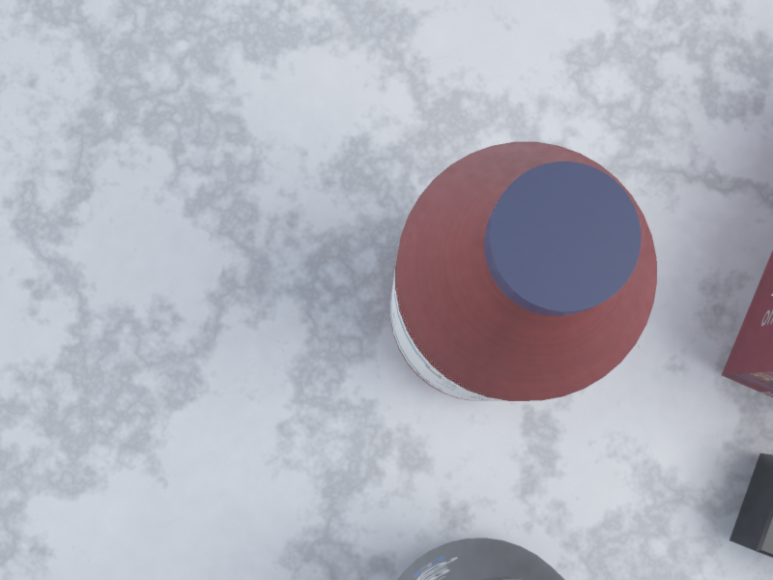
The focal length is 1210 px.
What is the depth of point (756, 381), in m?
0.421
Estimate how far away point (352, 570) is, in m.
0.436
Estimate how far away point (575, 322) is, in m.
0.267
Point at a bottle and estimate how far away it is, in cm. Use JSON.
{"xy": [537, 262], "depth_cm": 23.9}
